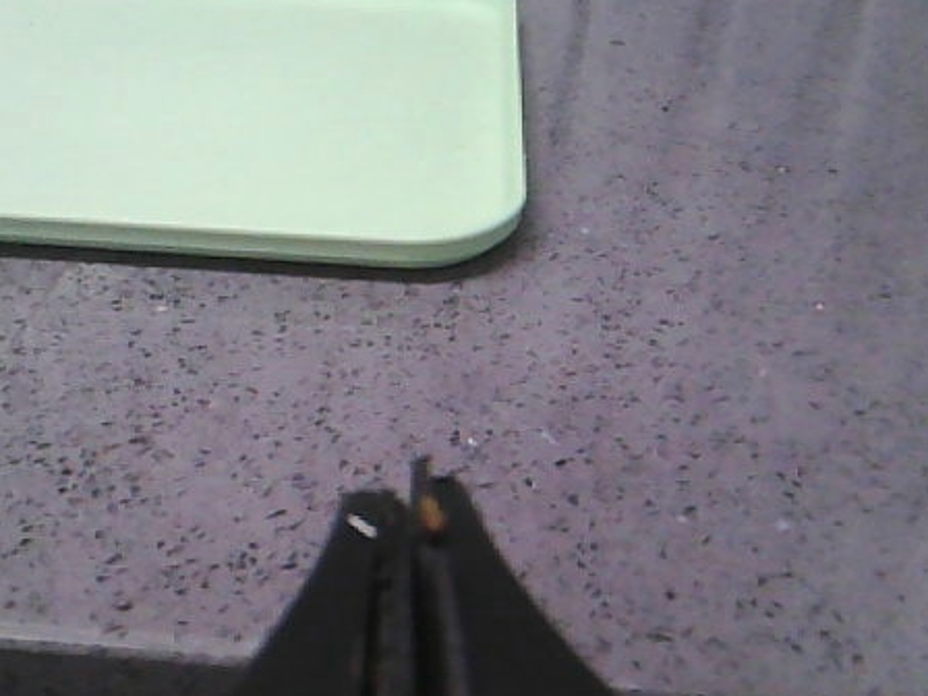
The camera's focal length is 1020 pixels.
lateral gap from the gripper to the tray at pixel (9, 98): 0.145 metres left
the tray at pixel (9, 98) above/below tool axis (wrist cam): 0.003 metres up
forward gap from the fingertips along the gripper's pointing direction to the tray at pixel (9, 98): 0.282 metres
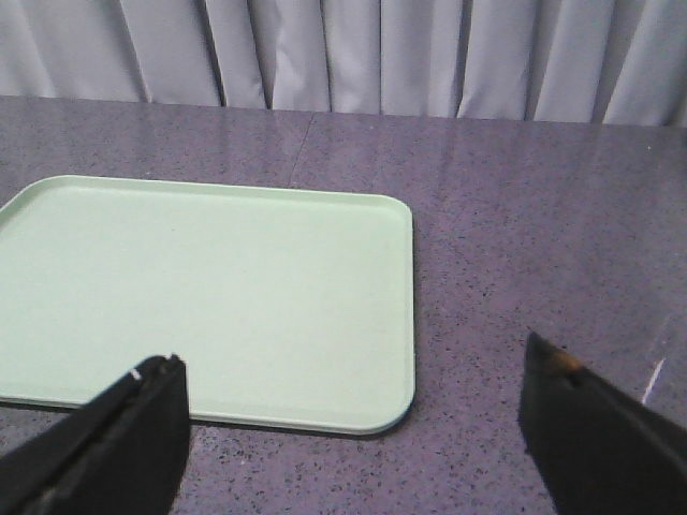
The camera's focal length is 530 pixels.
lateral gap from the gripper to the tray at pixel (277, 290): 0.054 metres left
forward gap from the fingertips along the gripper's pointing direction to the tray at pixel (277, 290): 0.278 metres
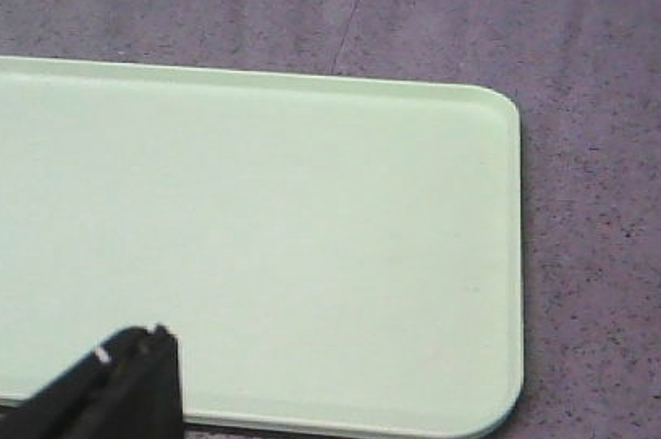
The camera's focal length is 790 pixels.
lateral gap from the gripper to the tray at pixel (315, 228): 0.054 metres left
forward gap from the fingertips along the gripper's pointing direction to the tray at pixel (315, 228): 0.278 metres
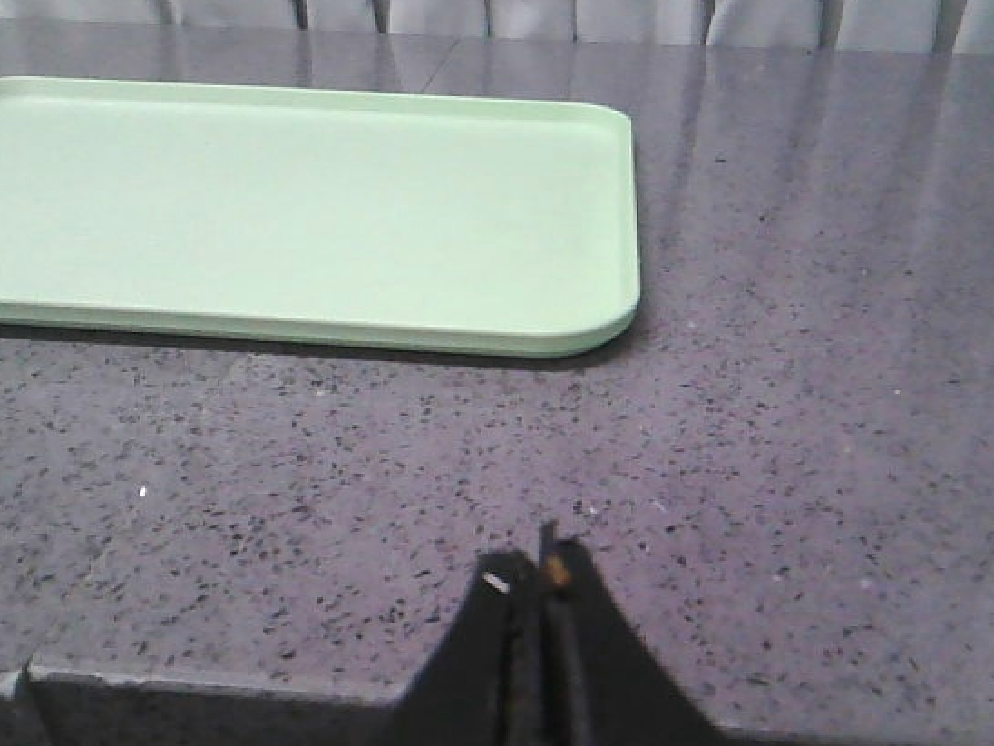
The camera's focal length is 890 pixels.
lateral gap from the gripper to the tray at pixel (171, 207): 0.152 metres left
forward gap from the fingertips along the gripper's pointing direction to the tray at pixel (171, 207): 0.282 metres
